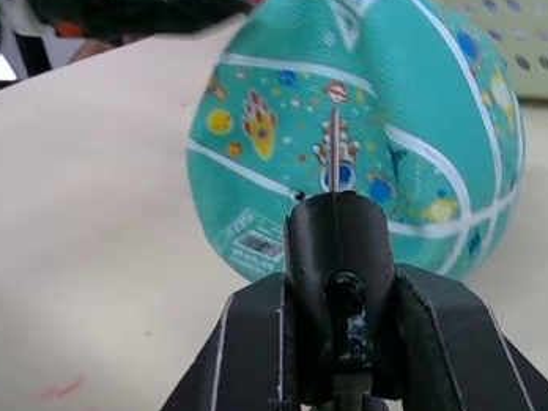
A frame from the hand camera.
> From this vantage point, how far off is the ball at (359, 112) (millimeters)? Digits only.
280
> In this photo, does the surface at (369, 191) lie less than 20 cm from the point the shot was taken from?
nope
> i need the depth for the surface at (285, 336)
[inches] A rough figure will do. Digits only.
3
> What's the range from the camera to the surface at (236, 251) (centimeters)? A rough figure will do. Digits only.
30
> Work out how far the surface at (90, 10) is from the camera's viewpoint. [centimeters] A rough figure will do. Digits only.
29
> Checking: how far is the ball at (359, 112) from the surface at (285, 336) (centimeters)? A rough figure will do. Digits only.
22
